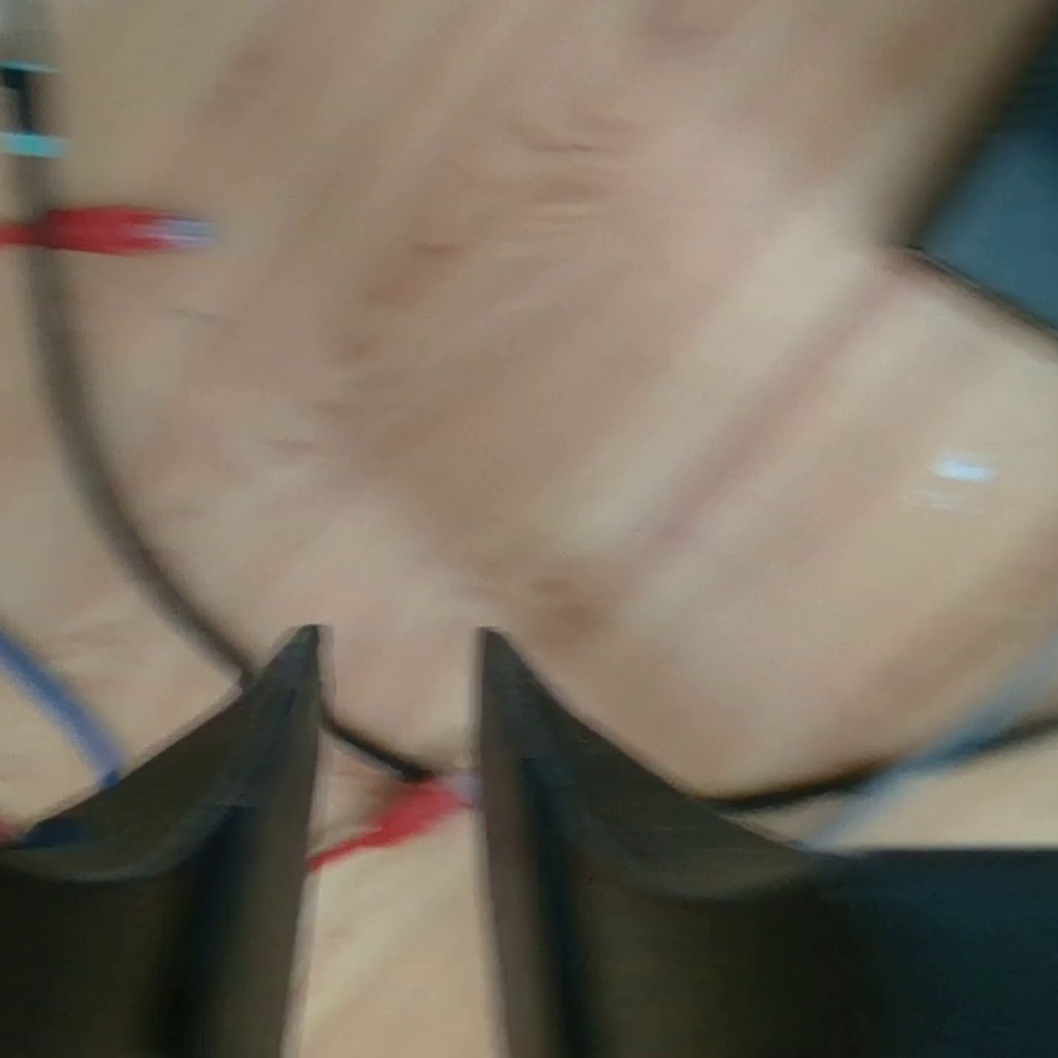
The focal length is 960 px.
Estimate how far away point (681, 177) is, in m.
0.260
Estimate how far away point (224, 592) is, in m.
0.308
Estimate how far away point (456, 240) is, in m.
0.270
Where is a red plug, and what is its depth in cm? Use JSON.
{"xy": [99, 229], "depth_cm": 27.5}
